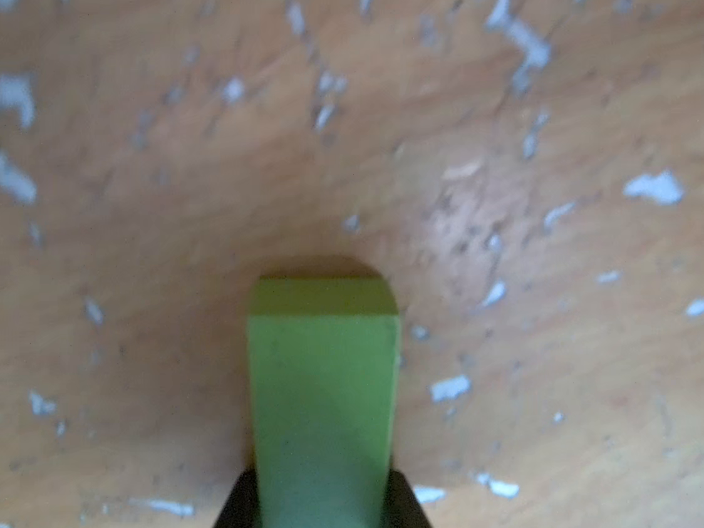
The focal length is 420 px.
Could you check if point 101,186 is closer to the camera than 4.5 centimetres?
No.

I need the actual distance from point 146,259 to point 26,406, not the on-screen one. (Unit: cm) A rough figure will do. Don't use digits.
Four centimetres.

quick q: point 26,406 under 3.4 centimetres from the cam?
No.

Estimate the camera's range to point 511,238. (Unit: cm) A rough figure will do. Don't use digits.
Eight centimetres.

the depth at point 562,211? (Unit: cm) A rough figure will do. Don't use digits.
Seven centimetres.

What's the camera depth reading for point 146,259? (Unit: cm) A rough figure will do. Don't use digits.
Seven centimetres.

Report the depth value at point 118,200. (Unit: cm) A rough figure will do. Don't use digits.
Six centimetres.

